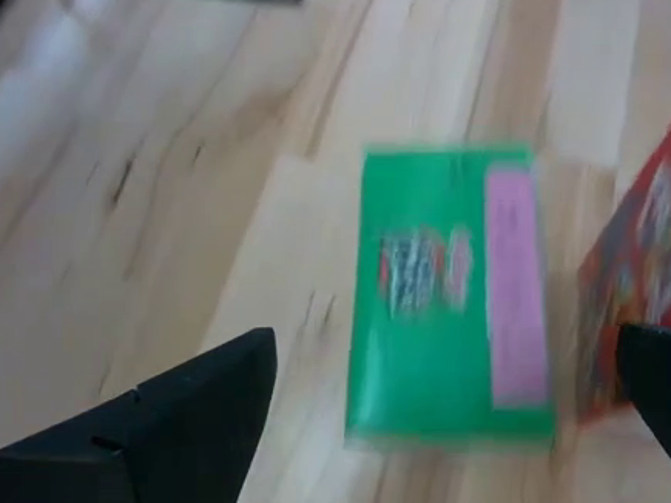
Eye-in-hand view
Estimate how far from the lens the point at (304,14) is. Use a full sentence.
From the viewpoint of this photo, the point at (304,14) is 321 millimeters away.
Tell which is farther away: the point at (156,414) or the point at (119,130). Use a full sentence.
As for the point at (156,414) and the point at (119,130), the farther away is the point at (119,130).
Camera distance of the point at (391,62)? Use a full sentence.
The depth at the point at (391,62) is 293 millimeters.
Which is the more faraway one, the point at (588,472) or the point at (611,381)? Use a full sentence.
In terms of distance to the camera, between the point at (588,472) and the point at (611,381) the larger belongs to the point at (588,472).
